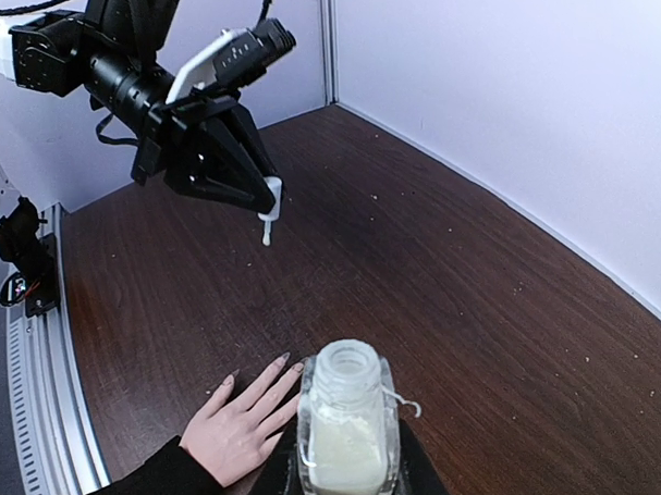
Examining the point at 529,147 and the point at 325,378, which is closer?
the point at 325,378

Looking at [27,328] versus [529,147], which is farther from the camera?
[529,147]

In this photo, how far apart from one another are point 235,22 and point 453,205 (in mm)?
590

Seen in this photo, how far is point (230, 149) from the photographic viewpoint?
247 millimetres

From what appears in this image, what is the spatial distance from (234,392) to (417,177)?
474 millimetres

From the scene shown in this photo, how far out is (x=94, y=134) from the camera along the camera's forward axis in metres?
0.64

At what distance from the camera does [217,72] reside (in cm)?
21.7

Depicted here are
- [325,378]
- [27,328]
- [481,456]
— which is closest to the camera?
[325,378]

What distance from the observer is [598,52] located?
361mm

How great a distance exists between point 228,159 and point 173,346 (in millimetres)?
284

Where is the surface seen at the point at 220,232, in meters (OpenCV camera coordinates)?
(-0.174, -0.024, 0.567)

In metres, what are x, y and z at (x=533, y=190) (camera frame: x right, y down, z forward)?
(0.350, -0.097, 0.569)

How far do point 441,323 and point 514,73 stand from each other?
1.336 feet

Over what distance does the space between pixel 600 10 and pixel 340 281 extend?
52.3cm

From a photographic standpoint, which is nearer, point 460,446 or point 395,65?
point 460,446

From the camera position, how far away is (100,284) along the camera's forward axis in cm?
49.7

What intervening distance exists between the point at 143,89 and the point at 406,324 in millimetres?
374

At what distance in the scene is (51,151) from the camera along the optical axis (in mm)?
594

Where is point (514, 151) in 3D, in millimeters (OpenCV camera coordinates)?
(316, -164, 567)

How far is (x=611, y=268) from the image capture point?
1.587 feet

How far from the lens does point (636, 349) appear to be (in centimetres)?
37.0

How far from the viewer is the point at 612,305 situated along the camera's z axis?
0.43 m

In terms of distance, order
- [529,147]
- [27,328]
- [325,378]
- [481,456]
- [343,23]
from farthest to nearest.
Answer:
[343,23], [529,147], [27,328], [481,456], [325,378]
